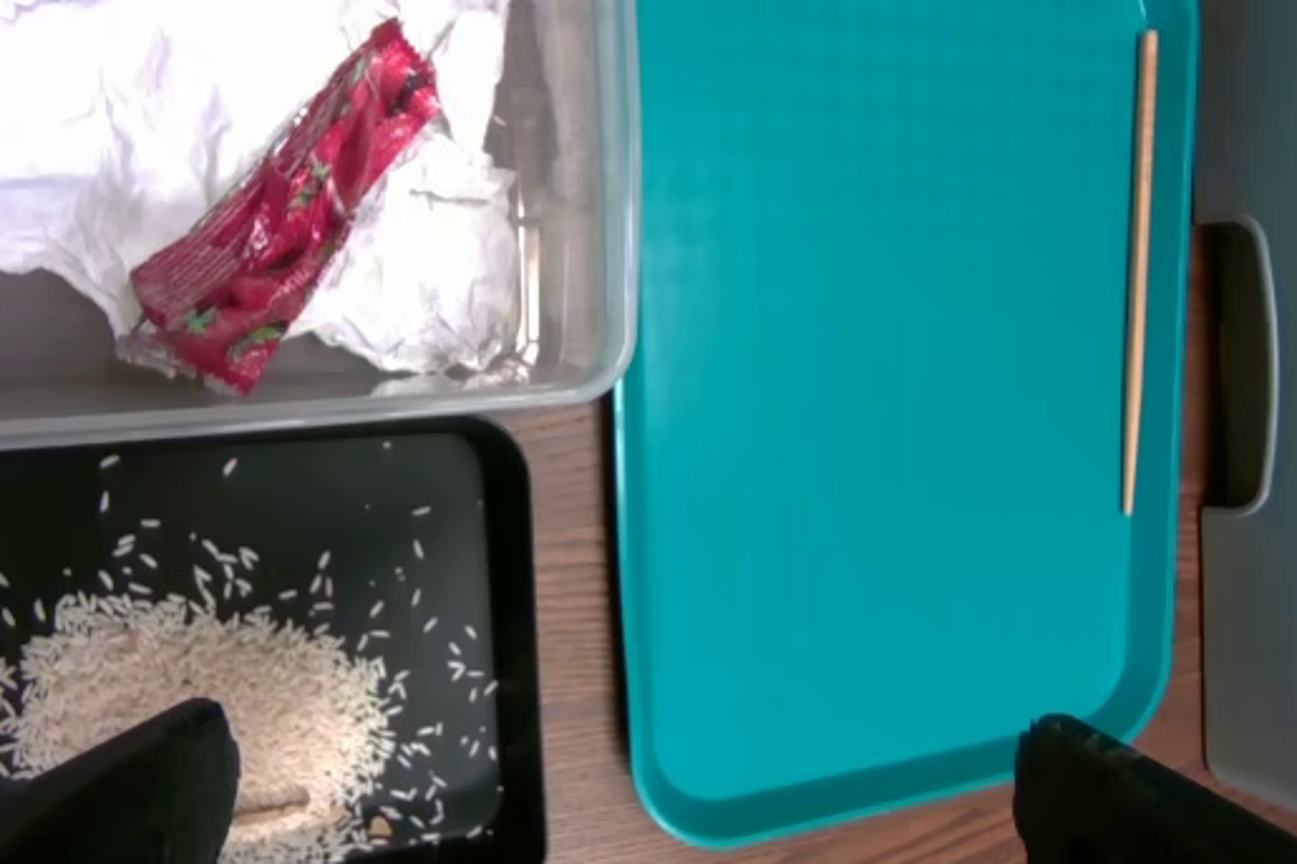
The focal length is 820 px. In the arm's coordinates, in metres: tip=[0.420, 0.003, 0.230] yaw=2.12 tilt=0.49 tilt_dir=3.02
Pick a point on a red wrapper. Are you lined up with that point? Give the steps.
Red wrapper: at (227, 285)
Going straight down, the gripper lands at: (434, 495)
Error right in the image ≈ -0.064 m
Error up in the image ≈ 0.070 m
Image right, in the arm's axes = (cos(yaw), sin(yaw)) = (cos(2.12), sin(2.12)) = (-0.522, 0.853)
Image up, in the arm's axes = (-sin(yaw), cos(yaw)) = (-0.853, -0.522)
Move = error right * image right + error up * image up = -0.064 * (-0.522, 0.853) + 0.070 * (-0.853, -0.522) = (-0.026, -0.091) m
New position = tip + move = (0.420, 0.003) + (-0.026, -0.091) = (0.394, -0.088) m
Length of the move = sqrt((-0.026)^2 + (-0.091)^2) = 0.095 m
Lined up (within 0.02 m)? 0.095 >= 0.02, so no
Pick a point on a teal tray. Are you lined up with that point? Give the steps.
Teal tray: at (897, 590)
Going straight down, the gripper lands at: (434, 495)
Error right in the image ≈ 0.216 m
Error up in the image ≈ -0.053 m
Image right, in the arm's axes = (cos(yaw), sin(yaw)) = (cos(2.12), sin(2.12)) = (-0.522, 0.853)
Image up, in the arm's axes = (-sin(yaw), cos(yaw)) = (-0.853, -0.522)
Move = error right * image right + error up * image up = 0.216 * (-0.522, 0.853) + (-0.053) * (-0.853, -0.522) = (-0.068, 0.212) m
New position = tip + move = (0.420, 0.003) + (-0.068, 0.212) = (0.352, 0.215) m
Length of the move = sqrt((-0.068)^2 + 0.212^2) = 0.223 m
Lined up (within 0.02 m)? 0.223 >= 0.02, so no
